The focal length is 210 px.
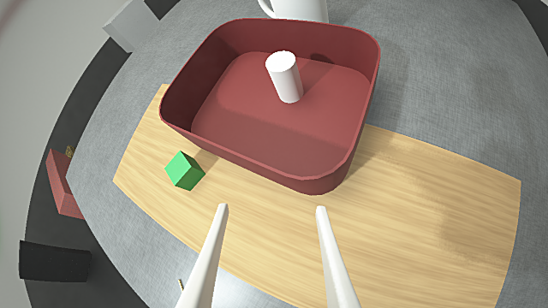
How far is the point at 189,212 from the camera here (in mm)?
228

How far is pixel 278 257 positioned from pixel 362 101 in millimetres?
188

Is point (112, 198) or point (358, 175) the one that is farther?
point (112, 198)

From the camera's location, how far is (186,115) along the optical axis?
25.8 centimetres

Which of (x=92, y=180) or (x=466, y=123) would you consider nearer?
(x=466, y=123)

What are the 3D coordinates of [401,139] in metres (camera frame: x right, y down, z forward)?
(0.134, -0.016, 0.192)

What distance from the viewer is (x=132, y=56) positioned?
451 mm

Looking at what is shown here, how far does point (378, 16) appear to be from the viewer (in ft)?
0.869

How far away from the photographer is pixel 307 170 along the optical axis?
20.6 centimetres

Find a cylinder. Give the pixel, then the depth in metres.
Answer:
(285,76), 0.197 metres

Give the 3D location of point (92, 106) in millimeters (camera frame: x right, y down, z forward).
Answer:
(-2159, -564, 1783)

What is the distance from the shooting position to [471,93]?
0.597ft

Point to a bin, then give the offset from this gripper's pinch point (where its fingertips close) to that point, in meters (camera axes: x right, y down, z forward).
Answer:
(253,111), offset (-0.024, -0.077, 0.156)

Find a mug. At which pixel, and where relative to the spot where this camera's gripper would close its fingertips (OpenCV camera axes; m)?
[297, 9], offset (0.029, -0.201, 0.119)

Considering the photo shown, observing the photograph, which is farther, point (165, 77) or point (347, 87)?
point (165, 77)

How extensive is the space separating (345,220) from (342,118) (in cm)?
10.6

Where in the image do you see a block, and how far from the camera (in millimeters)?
[184,171], 214 millimeters

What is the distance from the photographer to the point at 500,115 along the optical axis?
15.8 cm

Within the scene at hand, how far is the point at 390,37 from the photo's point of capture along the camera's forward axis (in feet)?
0.802

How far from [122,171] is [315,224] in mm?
313

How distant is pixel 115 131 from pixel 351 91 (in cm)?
43.1
